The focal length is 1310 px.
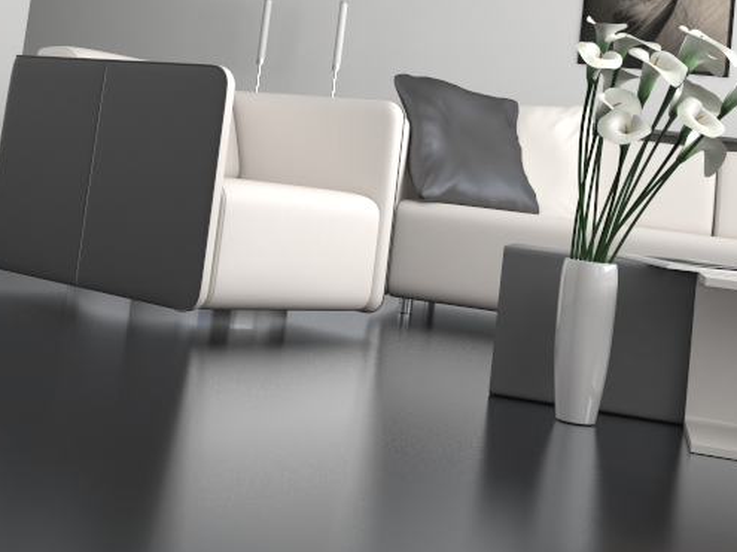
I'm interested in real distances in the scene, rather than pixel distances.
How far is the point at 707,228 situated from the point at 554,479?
2.90 m

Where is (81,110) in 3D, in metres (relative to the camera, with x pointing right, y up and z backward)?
(-0.78, 0.44, -3.52)

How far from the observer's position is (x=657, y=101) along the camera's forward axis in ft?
21.7

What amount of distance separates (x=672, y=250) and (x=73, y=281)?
74.8 inches

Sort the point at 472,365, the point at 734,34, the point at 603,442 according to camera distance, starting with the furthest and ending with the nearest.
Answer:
the point at 734,34, the point at 472,365, the point at 603,442

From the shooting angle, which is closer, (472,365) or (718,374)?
(718,374)

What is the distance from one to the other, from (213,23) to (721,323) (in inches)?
193

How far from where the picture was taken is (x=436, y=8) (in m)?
6.86

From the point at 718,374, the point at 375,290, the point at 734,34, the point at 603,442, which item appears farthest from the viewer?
the point at 734,34

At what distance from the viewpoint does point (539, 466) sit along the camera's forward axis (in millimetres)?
2173

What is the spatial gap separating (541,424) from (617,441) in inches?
5.8

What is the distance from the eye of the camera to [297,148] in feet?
13.1

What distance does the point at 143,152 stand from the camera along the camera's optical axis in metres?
3.36

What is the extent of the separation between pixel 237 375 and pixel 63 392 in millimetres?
498

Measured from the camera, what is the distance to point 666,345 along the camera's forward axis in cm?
281

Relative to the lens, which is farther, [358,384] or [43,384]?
[358,384]

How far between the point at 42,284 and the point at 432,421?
185 centimetres

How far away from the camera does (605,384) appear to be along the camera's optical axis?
9.29ft

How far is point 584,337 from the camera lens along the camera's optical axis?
8.57 ft

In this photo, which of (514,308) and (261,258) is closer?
(514,308)

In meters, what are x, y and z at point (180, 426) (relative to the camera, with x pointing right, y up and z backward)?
(-0.29, -0.23, -2.10)

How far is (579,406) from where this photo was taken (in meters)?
2.63

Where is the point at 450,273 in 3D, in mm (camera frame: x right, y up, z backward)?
(268, 14, -4402)
